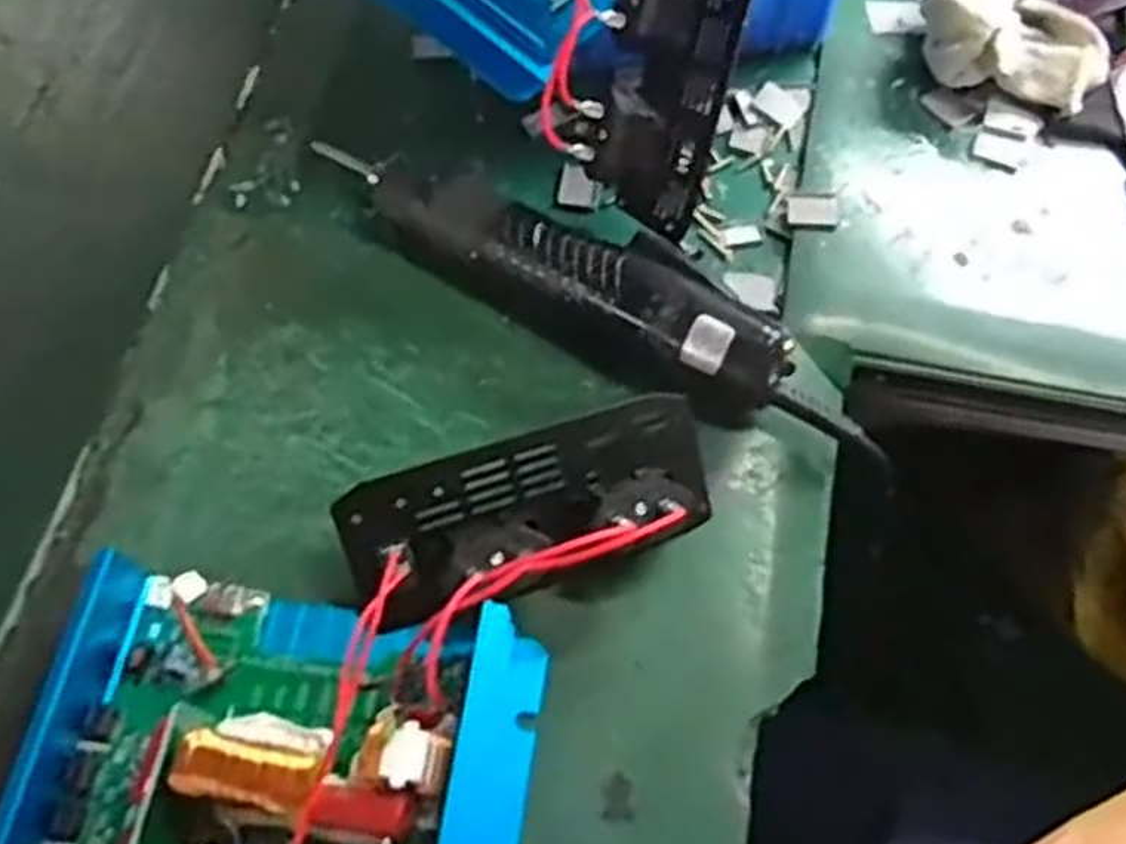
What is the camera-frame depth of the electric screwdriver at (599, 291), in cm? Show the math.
Edges: (313, 152), (859, 427)
Physical size parallel to the image plane ≈ 27.0 cm
Size in the image = √((859 - 313)² + (427 - 152)²) = 611 px
Focal length ≈ 1050 px
Depth = focal length × physical size / size in the image = 1050 × 27.0 / 611 = 46.4 cm
